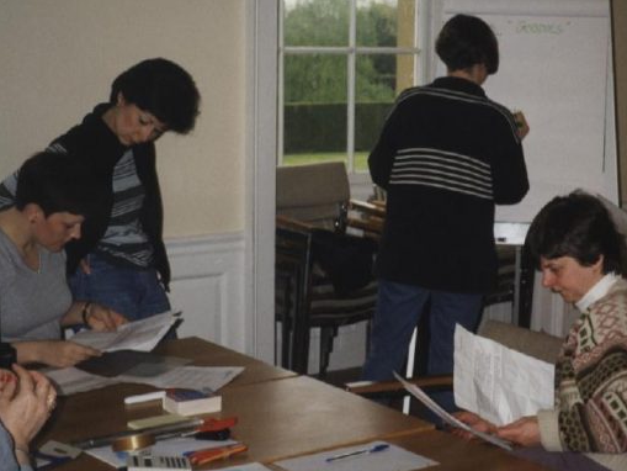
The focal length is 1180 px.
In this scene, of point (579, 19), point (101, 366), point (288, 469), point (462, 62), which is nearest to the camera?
point (288, 469)

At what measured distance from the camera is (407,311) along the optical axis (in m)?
3.77

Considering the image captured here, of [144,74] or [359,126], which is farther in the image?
[359,126]

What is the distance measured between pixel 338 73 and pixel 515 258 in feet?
3.50

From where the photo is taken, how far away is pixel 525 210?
4469mm

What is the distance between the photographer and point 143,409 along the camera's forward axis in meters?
2.54

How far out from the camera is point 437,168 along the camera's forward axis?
3618 millimetres

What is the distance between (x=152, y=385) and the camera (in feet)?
8.81

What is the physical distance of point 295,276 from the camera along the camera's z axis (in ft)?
14.8

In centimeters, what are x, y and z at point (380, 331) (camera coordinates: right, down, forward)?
(22, 31, 383)

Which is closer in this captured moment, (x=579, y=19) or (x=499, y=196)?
(x=499, y=196)

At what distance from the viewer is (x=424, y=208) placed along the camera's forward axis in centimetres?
366

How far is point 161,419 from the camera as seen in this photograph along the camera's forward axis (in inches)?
96.0

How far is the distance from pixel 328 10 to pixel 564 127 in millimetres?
1091

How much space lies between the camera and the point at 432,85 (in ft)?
11.8

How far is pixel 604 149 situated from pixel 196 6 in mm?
1657

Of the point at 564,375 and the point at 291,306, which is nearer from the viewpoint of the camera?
the point at 564,375

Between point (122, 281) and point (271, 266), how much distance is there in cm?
70

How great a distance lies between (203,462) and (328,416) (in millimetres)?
361

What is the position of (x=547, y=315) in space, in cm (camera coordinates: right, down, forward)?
(99, 34, 498)

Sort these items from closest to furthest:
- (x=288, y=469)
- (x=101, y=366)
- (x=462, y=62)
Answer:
(x=288, y=469) < (x=101, y=366) < (x=462, y=62)

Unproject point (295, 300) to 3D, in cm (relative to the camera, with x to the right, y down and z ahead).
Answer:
(-7, 25, 451)

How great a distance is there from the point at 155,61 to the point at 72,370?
1.39m
